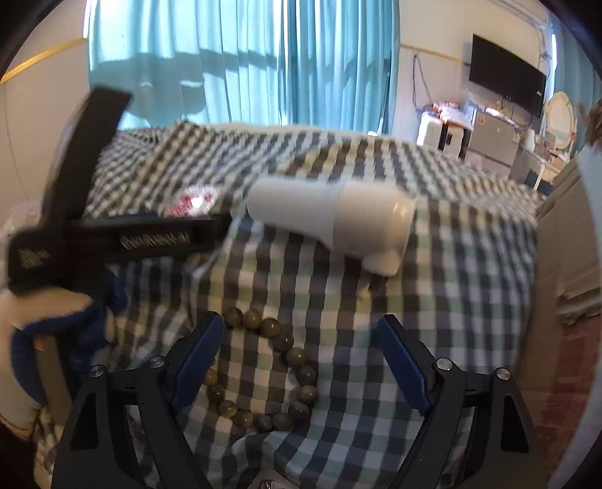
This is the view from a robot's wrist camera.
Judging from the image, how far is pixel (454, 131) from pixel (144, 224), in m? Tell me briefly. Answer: Straight line: 1.556 m.
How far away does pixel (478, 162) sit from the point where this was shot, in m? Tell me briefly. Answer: 1.098 m or so.
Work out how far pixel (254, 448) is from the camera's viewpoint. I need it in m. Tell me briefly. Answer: I'd estimate 0.089 m.
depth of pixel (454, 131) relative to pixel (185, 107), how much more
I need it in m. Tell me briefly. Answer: Estimated 0.246 m.
